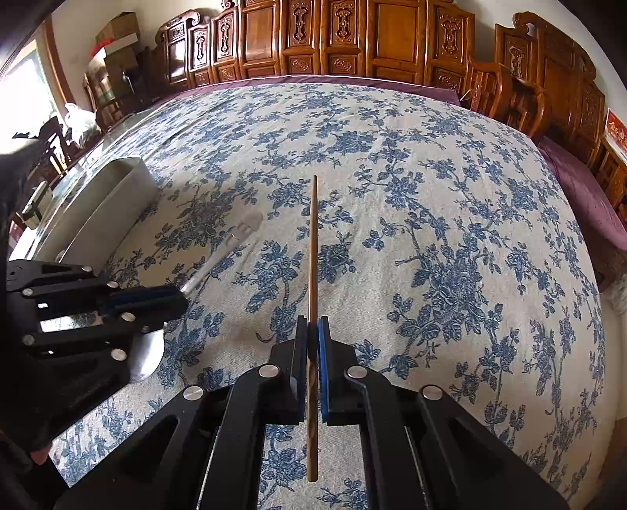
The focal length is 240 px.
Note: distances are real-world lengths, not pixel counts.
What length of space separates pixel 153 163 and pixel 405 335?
42.2cm

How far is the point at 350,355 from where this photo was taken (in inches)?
3.64

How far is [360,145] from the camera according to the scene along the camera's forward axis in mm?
265

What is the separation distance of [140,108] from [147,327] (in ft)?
6.344

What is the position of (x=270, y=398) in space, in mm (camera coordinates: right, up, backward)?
(-14, -44, -71)

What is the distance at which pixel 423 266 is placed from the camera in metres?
0.168

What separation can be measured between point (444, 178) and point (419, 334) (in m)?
0.177

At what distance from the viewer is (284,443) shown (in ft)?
0.368

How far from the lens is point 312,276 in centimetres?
14.1

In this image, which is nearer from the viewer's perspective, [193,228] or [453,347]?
[453,347]

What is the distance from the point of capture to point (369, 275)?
16.8 centimetres

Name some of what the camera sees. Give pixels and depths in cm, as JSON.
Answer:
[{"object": "thin wooden chopstick", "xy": [313, 243], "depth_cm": 15.4}, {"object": "spoon", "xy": [220, 251], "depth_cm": 18.8}, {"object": "white box", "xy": [114, 195], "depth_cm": 18.9}]

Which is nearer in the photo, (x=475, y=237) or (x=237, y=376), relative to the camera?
(x=237, y=376)

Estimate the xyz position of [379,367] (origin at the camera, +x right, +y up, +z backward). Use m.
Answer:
(0.041, -0.062, -0.133)

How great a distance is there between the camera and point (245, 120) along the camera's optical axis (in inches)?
13.67

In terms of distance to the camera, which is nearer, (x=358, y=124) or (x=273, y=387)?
(x=273, y=387)

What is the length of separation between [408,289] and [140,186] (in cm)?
29.6

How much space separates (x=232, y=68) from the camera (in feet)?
3.286
